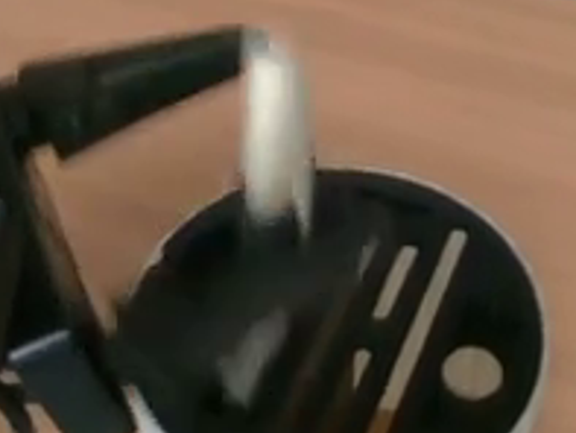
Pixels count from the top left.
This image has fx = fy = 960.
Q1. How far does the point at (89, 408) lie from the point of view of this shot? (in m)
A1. 0.284 metres.

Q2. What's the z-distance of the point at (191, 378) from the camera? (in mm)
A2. 331 millimetres.

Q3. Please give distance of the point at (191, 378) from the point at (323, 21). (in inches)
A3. 20.6 inches.

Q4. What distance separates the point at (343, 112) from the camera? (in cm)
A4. 72.9 centimetres.

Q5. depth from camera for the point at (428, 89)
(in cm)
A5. 74.6 centimetres.

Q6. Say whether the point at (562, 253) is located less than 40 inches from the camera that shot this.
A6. Yes.

